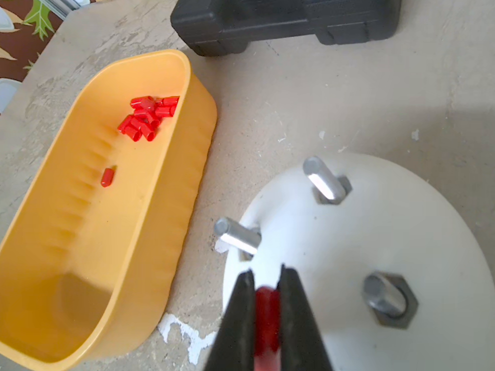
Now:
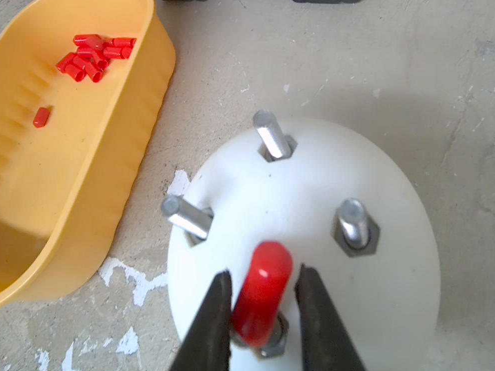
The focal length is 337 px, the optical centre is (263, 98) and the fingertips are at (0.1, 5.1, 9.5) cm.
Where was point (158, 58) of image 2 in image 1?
[199, 115]
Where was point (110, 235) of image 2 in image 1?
[166, 292]
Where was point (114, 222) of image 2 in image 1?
[169, 279]
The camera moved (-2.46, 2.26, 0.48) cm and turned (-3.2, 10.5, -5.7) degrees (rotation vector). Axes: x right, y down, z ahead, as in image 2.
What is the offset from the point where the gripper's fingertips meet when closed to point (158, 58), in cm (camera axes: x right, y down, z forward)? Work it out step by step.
Match in image 1: (199, 115)
Lens distortion: small, but non-square pixels can throw off triangulation
Depth ≈ 28.2 cm
Right of the camera = (x − centre x) × depth ÷ focal length = (158 − 263) × 28.2 ÷ 337 = -8.8 cm
Down from the camera = (y − centre y) × depth ÷ focal length = (58 − 98) × 28.2 ÷ 337 = -3.3 cm
From the fingertips = (right, down, depth) − fingertips = (-8.8, -3.3, 28.2) − (0.1, 5.1, 9.5) = (-8.9, -8.4, 18.7) cm
Between the fingers? no
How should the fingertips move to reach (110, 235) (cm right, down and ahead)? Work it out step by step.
Match in image 1: (166, 292)
Lens distortion: small, but non-square pixels can throw off triangulation
Depth ≈ 24.3 cm
Right of the camera ≈ -11.1 cm
Down from the camera ≈ 9.2 cm
From the fingertips = (right, down, depth) − fingertips = (-11.1, 9.2, 24.3) − (0.1, 5.1, 9.5) = (-11.2, 4.1, 14.8) cm
Between the fingers? no
